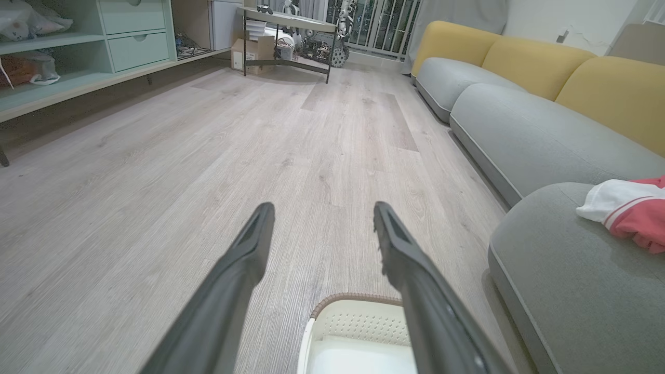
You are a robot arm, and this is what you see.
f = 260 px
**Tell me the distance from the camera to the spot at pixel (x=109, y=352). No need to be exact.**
roughly 441 mm

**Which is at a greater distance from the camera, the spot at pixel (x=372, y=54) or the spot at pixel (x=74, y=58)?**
the spot at pixel (x=372, y=54)

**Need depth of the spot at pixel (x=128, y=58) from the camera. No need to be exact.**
roughly 1147 mm

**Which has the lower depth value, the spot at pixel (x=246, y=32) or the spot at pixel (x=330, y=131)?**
the spot at pixel (x=330, y=131)

